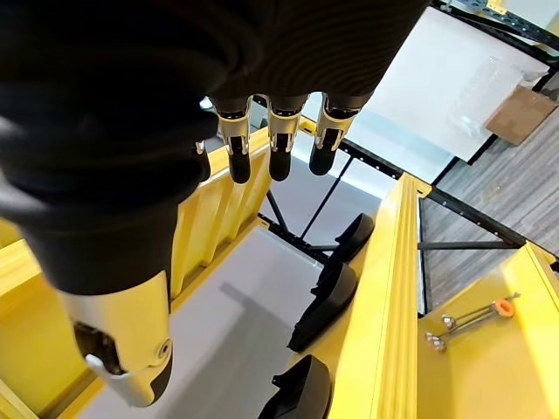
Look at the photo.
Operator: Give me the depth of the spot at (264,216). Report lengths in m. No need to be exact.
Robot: 1.03
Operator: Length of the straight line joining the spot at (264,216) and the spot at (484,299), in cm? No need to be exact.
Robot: 69
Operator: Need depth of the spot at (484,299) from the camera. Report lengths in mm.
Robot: 723
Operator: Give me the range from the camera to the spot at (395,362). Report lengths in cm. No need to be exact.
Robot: 31
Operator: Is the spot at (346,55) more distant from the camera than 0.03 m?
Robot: Yep
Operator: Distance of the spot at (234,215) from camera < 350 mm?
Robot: Nope
